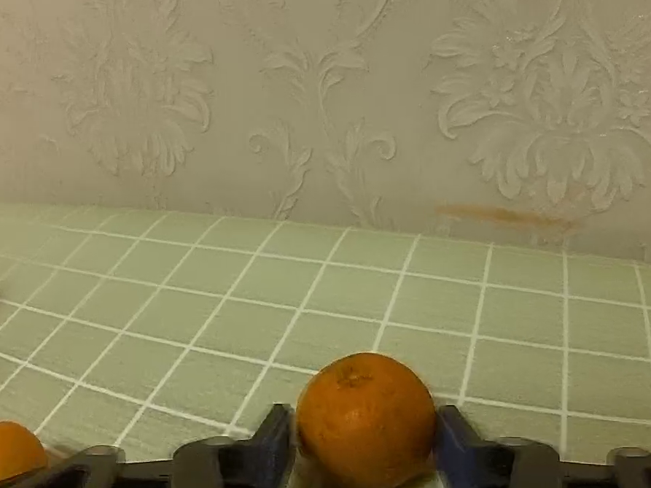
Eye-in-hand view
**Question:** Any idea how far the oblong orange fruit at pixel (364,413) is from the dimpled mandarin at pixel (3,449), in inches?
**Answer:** About 4.6in.

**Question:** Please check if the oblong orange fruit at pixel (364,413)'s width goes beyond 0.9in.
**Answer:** Yes

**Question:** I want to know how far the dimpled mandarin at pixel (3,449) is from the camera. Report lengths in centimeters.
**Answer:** The dimpled mandarin at pixel (3,449) sits about 13.9cm away.

